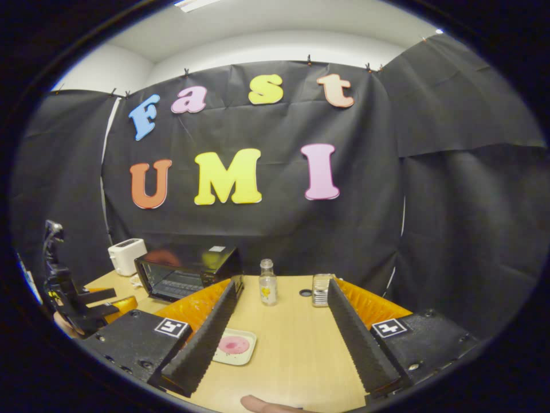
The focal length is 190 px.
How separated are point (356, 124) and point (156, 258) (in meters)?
1.14

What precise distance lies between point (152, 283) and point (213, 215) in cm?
50.6

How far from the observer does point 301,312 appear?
1.698ft

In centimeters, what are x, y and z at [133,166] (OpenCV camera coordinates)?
(-84.0, -27.7, 83.4)

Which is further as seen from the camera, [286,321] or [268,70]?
[268,70]

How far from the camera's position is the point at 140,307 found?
44.4cm

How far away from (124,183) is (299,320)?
3.870ft

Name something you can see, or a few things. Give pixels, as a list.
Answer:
- small plate (248, 354)

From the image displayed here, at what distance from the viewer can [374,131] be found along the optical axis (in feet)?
2.69

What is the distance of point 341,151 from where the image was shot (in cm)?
84.1

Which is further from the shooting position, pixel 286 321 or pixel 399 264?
pixel 399 264

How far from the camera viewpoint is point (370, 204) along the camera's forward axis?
861 mm

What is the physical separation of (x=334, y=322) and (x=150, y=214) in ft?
3.52

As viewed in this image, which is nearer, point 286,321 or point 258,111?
point 286,321

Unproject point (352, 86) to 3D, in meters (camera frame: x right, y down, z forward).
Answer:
(0.447, -0.809, 0.803)

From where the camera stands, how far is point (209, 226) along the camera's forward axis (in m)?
0.93

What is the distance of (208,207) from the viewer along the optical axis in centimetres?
92.4

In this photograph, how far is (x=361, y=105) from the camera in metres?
0.80
